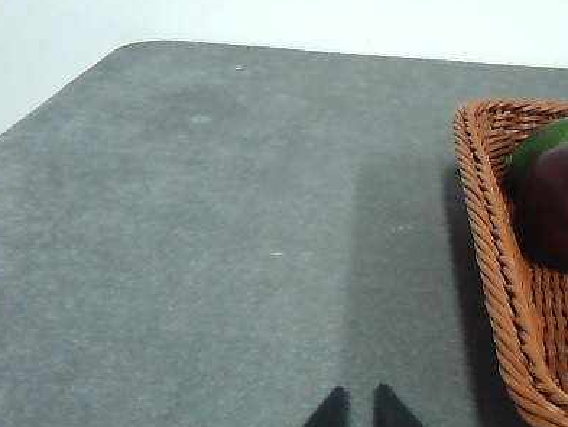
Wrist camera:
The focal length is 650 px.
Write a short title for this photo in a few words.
Basket on a Gray Tabletop

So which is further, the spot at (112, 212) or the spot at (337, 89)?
the spot at (337, 89)

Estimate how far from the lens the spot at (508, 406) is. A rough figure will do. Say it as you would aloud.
two hundred sixty-nine millimetres

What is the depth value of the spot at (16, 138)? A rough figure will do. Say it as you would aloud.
five hundred eleven millimetres

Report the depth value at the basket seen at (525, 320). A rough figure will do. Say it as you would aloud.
two hundred twenty-four millimetres

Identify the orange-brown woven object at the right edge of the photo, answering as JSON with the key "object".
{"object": "wicker basket"}

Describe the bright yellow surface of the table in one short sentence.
The table's surface is actually gray, not bright yellow.

